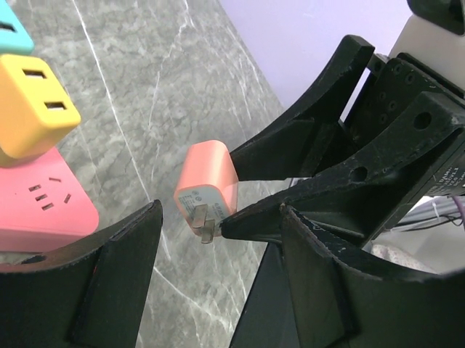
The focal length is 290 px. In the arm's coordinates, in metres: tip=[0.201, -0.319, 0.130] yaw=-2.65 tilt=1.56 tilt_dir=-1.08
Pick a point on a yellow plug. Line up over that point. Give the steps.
Yellow plug: pixel (39, 114)
Where the gripper would land: (214, 212)
Offset right in the picture ~ -0.087 m
Offset up in the picture ~ 0.023 m
Picture right, in the arm's axes = (cos(yaw), sin(yaw)) = (cos(-2.65), sin(-2.65)) = (-0.882, -0.472)
Picture up, in the arm's axes = (-sin(yaw), cos(yaw)) = (0.472, -0.882)
Move = offset right * picture right + offset up * picture up = -0.087 * (-0.882, -0.472) + 0.023 * (0.472, -0.882) = (0.088, 0.021) m
Target = tip + move = (0.201, -0.319) + (0.088, 0.021) = (0.289, -0.298) m
Length of the move = sqrt(0.088**2 + 0.021**2) = 0.090 m
Already lined up (within 0.02 m)? 0.090 >= 0.02, so no
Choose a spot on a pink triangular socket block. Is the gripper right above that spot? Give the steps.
Pink triangular socket block: pixel (47, 210)
Where the gripper would land: (214, 212)
Offset right in the picture ~ -0.057 m
Offset up in the picture ~ 0.003 m
Picture right, in the arm's axes = (cos(yaw), sin(yaw)) = (cos(-2.65), sin(-2.65)) = (-0.882, -0.472)
Picture up, in the arm's axes = (-sin(yaw), cos(yaw)) = (0.472, -0.882)
Move = offset right * picture right + offset up * picture up = -0.057 * (-0.882, -0.472) + 0.003 * (0.472, -0.882) = (0.052, 0.024) m
Target = tip + move = (0.201, -0.319) + (0.052, 0.024) = (0.253, -0.295) m
Length of the move = sqrt(0.052**2 + 0.024**2) = 0.057 m
Lined up (within 0.02 m)? 0.057 >= 0.02, so no
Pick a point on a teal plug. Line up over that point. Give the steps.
Teal plug: pixel (17, 41)
Where the gripper would land: (214, 212)
Offset right in the picture ~ -0.112 m
Offset up in the picture ~ 0.055 m
Picture right, in the arm's axes = (cos(yaw), sin(yaw)) = (cos(-2.65), sin(-2.65)) = (-0.882, -0.472)
Picture up, in the arm's axes = (-sin(yaw), cos(yaw)) = (0.472, -0.882)
Move = offset right * picture right + offset up * picture up = -0.112 * (-0.882, -0.472) + 0.055 * (0.472, -0.882) = (0.125, 0.004) m
Target = tip + move = (0.201, -0.319) + (0.125, 0.004) = (0.326, -0.315) m
Length of the move = sqrt(0.125**2 + 0.004**2) = 0.125 m
Already lined up (within 0.02 m)? 0.125 >= 0.02, so no
